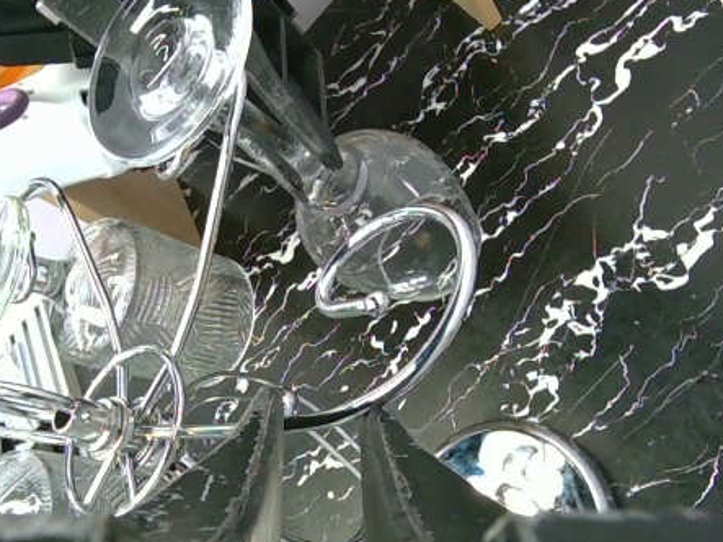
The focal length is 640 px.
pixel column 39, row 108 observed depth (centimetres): 35.3
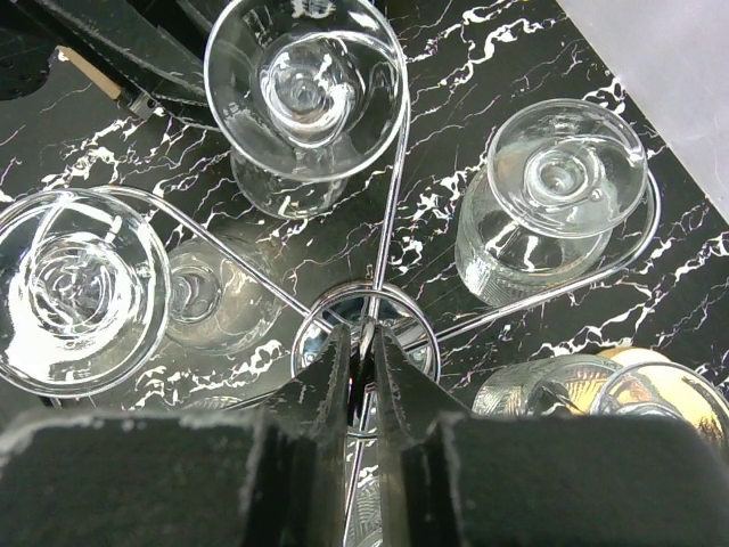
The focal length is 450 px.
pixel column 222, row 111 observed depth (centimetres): 15.5
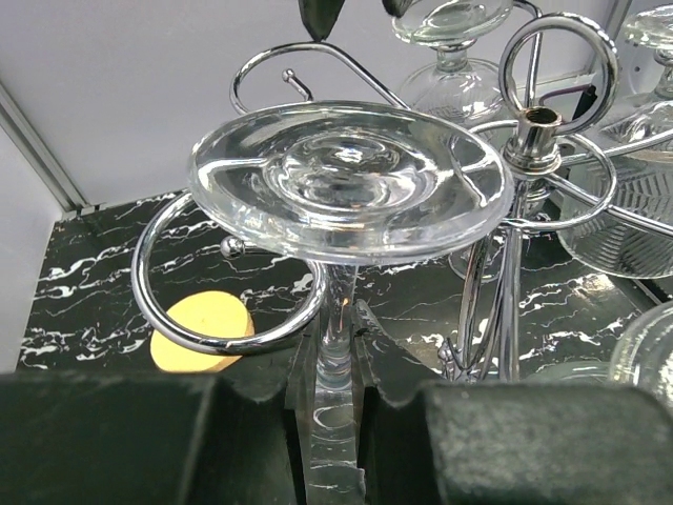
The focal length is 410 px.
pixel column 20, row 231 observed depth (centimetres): 55.7
